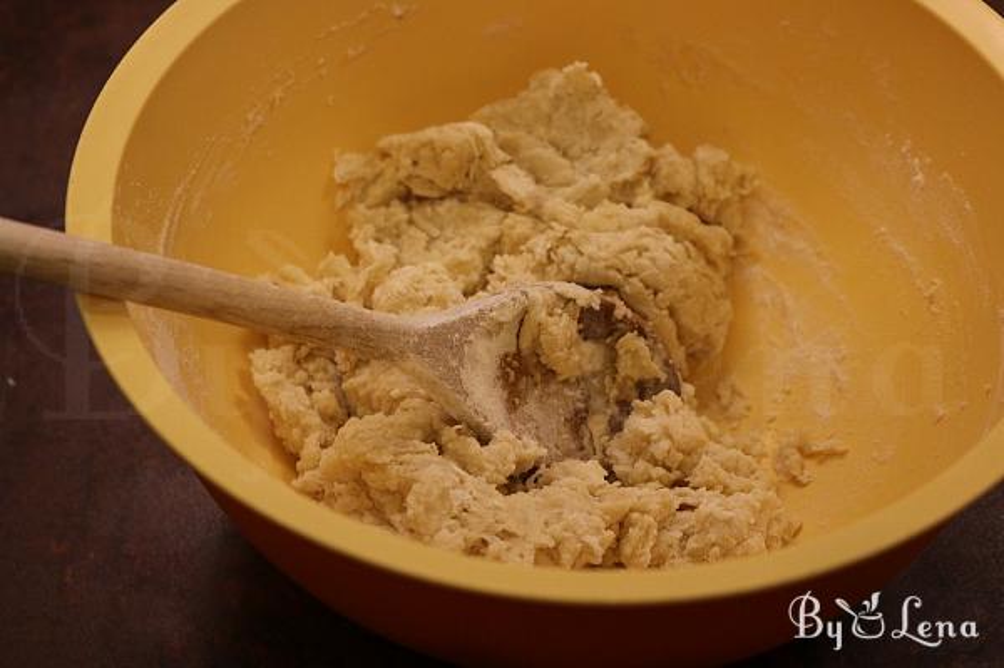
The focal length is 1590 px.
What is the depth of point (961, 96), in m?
0.51
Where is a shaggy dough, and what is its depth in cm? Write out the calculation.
Location: (492, 240)
Endpoints: (477, 114), (593, 561)
Apparent size = sqrt((593 - 477)^2 + (561 - 114)^2) = 462 px
True size: about 15.5 cm
Distance = focal length * true size / apparent size = 1590 * 15.5 / 462 = 53.3 cm
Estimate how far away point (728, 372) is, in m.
0.57
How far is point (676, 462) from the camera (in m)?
0.51
